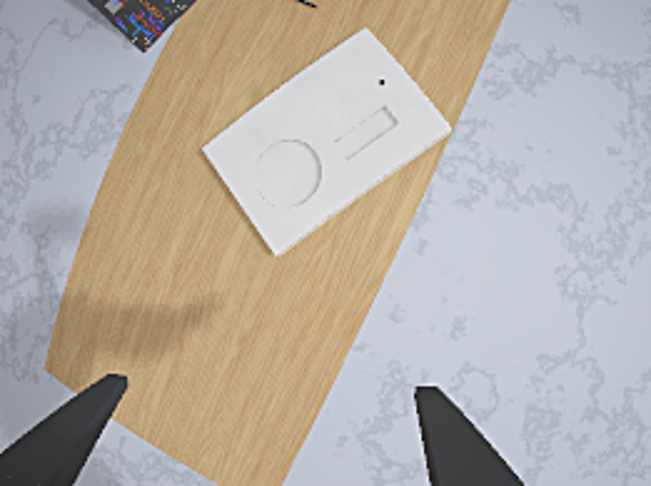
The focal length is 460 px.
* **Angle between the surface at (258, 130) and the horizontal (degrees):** 1
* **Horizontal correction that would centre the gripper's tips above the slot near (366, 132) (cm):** 14
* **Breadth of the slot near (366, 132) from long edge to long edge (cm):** 2
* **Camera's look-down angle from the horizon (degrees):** 80
